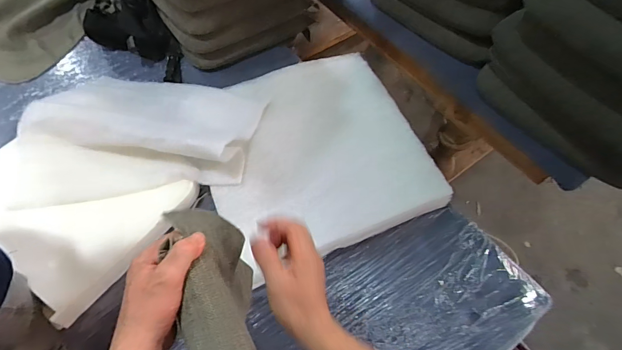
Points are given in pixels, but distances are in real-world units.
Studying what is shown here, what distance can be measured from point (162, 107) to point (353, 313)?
696 mm

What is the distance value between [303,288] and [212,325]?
0.349 feet

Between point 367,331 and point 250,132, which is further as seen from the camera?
point 250,132

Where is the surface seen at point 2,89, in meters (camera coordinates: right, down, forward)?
(-0.925, -0.257, 1.029)

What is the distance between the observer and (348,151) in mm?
882

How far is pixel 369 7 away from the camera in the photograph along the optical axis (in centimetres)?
112.6

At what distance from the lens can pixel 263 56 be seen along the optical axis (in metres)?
1.106

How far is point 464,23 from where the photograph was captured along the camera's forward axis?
90.4 cm

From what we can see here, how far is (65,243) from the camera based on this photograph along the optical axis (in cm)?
76.8

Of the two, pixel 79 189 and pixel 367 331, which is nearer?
pixel 367 331

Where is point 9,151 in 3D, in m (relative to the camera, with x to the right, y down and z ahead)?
(-0.731, -0.056, 0.836)

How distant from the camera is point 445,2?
36.93 inches

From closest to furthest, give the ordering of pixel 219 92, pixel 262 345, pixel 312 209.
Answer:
pixel 262 345
pixel 312 209
pixel 219 92

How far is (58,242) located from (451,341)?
2.889 ft

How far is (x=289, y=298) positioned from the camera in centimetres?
38.9

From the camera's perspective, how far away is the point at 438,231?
0.839 meters

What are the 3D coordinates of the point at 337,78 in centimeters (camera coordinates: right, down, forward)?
(7.4, -27.4, 97.5)

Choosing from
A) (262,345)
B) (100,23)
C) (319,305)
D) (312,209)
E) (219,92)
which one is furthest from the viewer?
(100,23)

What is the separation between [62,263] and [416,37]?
1105mm

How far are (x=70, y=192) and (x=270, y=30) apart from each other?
0.731m

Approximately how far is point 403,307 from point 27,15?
141.3 cm

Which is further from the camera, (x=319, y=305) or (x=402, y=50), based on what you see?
(x=402, y=50)

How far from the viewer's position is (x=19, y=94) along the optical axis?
1029 millimetres
